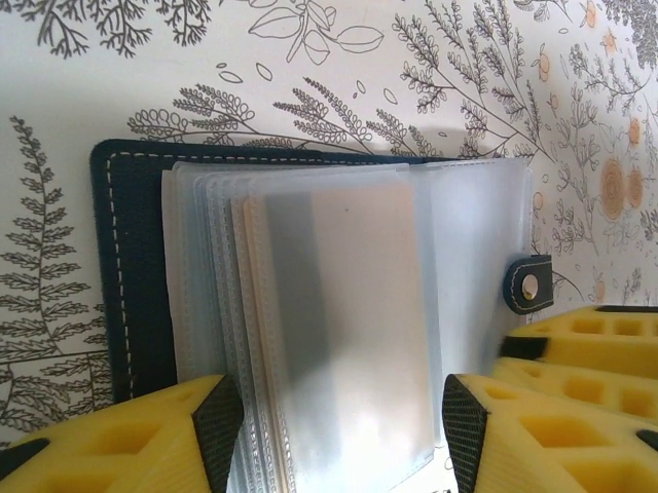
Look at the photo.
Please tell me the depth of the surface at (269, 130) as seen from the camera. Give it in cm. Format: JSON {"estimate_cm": 11.1}
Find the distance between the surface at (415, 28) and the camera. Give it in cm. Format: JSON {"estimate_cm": 14.4}
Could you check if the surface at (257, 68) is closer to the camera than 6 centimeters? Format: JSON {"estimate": false}
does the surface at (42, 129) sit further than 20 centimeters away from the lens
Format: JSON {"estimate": false}
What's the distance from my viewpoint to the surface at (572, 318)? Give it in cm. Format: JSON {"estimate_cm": 14.8}
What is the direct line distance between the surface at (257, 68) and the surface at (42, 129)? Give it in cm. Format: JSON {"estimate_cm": 5.3}
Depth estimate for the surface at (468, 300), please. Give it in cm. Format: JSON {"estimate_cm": 14.0}
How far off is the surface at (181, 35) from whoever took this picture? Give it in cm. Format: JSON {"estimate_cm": 9.6}
